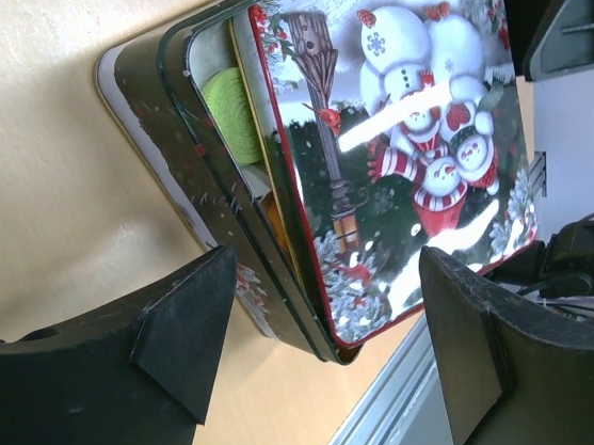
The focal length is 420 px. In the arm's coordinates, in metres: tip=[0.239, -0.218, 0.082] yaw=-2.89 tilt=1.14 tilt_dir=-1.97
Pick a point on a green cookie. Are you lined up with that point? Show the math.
Green cookie: pixel (224, 93)
Going straight down, the gripper lands at: (289, 248)
Gap right in the image ≈ 0.001 m
Gap up in the image ≈ 0.064 m
Image right, in the arm's axes = (cos(yaw), sin(yaw)) = (cos(-2.89), sin(-2.89)) = (-0.969, -0.249)
Image up, in the arm's axes = (-sin(yaw), cos(yaw)) = (0.249, -0.969)
Move = gap right · image right + gap up · image up = 0.001 · (-0.969, -0.249) + 0.064 · (0.249, -0.969) = (0.015, -0.062) m
Goal = tip + move = (0.239, -0.218) + (0.015, -0.062) = (0.254, -0.280) m
Distance to move = √(0.015² + (-0.062)²) = 0.064 m
Lined up (within 0.02 m)? 0.064 ≥ 0.02, so no
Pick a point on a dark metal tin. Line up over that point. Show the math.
Dark metal tin: pixel (145, 82)
Going straight down, the gripper lands at: (289, 248)
Gap right in the image ≈ -0.043 m
Gap up in the image ≈ 0.058 m
Image right, in the arm's axes = (cos(yaw), sin(yaw)) = (cos(-2.89), sin(-2.89)) = (-0.969, -0.249)
Image up, in the arm's axes = (-sin(yaw), cos(yaw)) = (0.249, -0.969)
Move = gap right · image right + gap up · image up = -0.043 · (-0.969, -0.249) + 0.058 · (0.249, -0.969) = (0.056, -0.045) m
Goal = tip + move = (0.239, -0.218) + (0.056, -0.045) = (0.295, -0.263) m
Distance to move = √(0.056² + (-0.045)²) = 0.072 m
Already lined up (within 0.02 m)? 0.072 ≥ 0.02, so no
